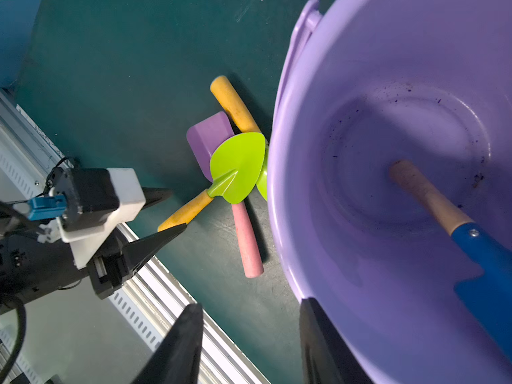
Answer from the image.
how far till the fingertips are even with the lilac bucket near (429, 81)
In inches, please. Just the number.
7.0

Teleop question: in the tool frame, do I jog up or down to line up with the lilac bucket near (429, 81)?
up

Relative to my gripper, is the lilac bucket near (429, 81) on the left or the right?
right

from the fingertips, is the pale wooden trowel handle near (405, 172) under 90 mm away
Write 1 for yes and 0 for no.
0

